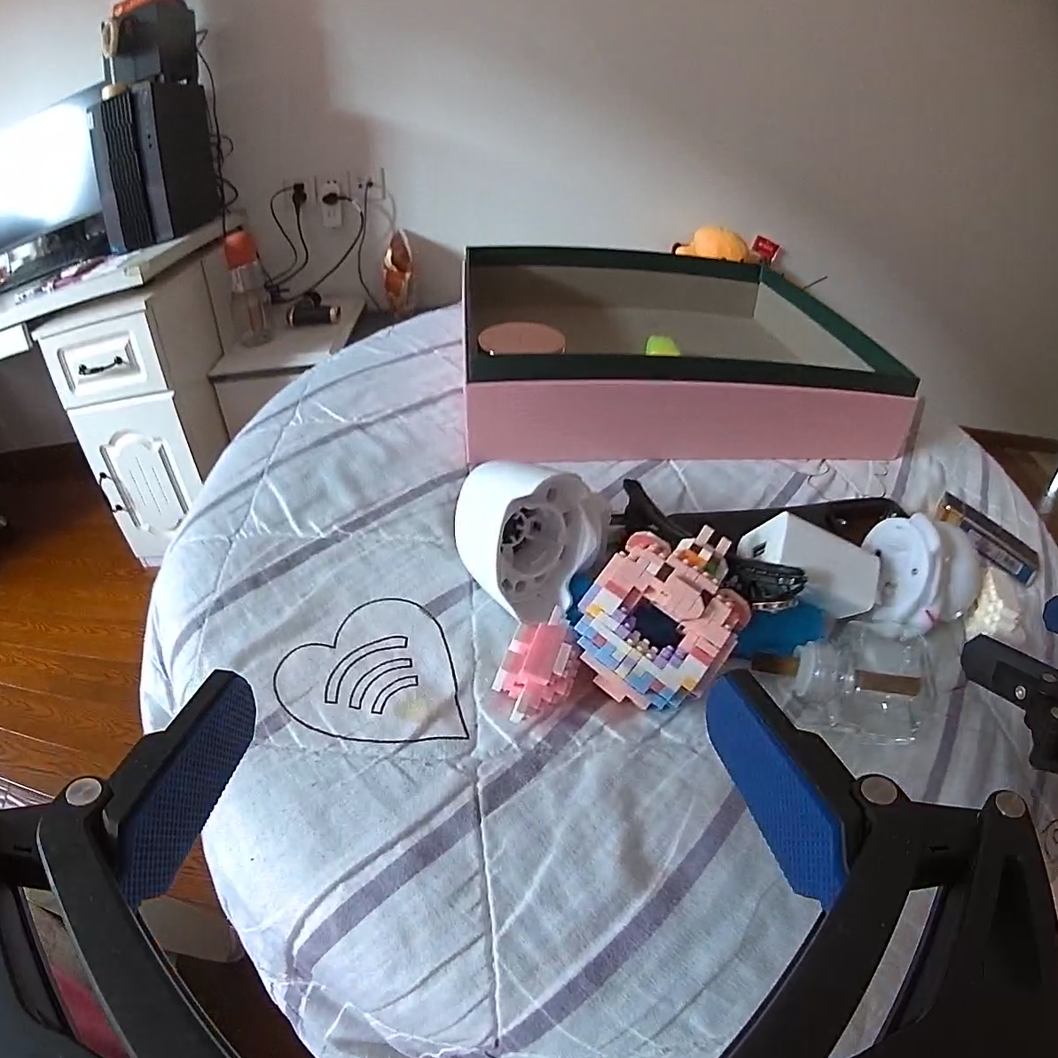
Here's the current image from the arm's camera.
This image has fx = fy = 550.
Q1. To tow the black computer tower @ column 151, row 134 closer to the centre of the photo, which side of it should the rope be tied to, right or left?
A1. Right

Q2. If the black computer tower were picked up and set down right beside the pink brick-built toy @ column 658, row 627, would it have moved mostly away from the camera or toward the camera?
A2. Toward the camera

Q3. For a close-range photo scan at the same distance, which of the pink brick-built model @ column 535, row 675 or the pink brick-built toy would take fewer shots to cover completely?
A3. The pink brick-built model

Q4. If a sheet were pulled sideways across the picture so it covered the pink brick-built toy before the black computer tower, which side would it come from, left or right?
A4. Right

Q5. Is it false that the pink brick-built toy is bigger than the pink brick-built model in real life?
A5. No

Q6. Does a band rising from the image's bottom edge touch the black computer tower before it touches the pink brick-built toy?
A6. No

